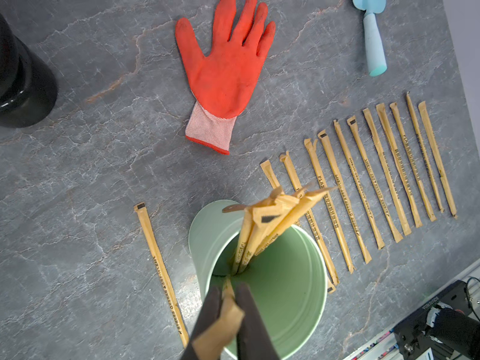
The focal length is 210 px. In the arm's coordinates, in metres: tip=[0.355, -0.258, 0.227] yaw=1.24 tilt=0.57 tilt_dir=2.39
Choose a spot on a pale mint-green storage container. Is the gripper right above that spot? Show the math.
Pale mint-green storage container: at (292, 283)
Going straight down, the gripper lands at: (204, 256)
Gap right in the picture ~ 0.097 m
Gap up in the picture ~ -0.044 m
Picture right, in the arm's axes = (cos(yaw), sin(yaw)) = (cos(1.24), sin(1.24)) = (0.325, 0.946)
Picture up, in the arm's axes = (-sin(yaw), cos(yaw)) = (-0.946, 0.325)
Move = gap right * picture right + gap up * picture up = 0.097 * (0.325, 0.946) + (-0.044) * (-0.946, 0.325) = (0.073, 0.077) m
Goal = tip + move = (0.355, -0.258) + (0.073, 0.077) = (0.428, -0.181) m
Distance to move = sqrt(0.073**2 + 0.077**2) = 0.106 m
Lined up (within 0.02 m)? 0.106 >= 0.02, so no
